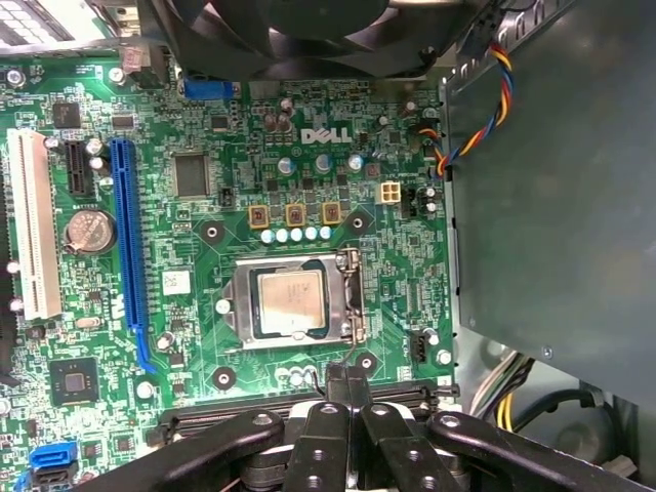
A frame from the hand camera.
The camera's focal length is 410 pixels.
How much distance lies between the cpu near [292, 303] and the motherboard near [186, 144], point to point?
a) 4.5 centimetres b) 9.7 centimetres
b
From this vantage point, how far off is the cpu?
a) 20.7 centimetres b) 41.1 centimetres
a
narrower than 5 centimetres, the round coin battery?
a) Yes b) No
a
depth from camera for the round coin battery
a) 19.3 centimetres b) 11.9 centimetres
a
